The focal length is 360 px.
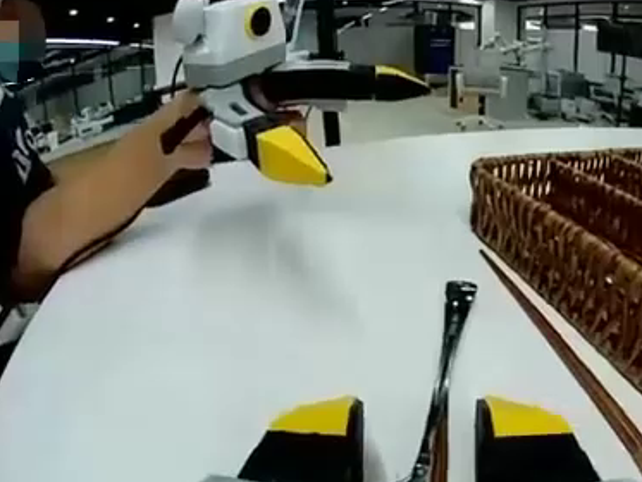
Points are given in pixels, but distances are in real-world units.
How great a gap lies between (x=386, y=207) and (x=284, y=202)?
10.8 cm

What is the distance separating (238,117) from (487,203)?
0.18 meters

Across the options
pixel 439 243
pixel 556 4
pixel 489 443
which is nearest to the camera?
pixel 489 443

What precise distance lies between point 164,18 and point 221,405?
655.8 cm

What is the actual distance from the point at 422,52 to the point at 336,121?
526.4 cm

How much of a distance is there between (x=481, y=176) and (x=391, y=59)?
229.58 inches

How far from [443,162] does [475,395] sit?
0.34m

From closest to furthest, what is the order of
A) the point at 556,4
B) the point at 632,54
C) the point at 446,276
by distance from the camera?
the point at 446,276 → the point at 632,54 → the point at 556,4

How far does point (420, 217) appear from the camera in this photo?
0.30m

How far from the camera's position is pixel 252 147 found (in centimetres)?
21.2

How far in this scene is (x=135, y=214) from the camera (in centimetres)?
33.1

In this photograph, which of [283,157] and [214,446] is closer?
[214,446]

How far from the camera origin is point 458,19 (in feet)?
16.04

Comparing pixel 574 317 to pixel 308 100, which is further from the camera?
pixel 308 100

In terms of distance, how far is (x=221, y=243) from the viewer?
0.31 meters

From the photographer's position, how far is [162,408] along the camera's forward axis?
0.521 ft

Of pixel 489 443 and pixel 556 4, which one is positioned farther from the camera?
pixel 556 4

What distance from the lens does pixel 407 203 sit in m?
0.33

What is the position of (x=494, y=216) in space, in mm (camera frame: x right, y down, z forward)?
(118, -17, 227)

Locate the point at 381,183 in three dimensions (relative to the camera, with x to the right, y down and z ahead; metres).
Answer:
(0.064, -0.062, 0.384)

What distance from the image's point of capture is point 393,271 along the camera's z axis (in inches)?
9.32

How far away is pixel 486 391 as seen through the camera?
141 millimetres

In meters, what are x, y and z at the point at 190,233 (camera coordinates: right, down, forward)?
(-0.128, -0.007, 0.337)
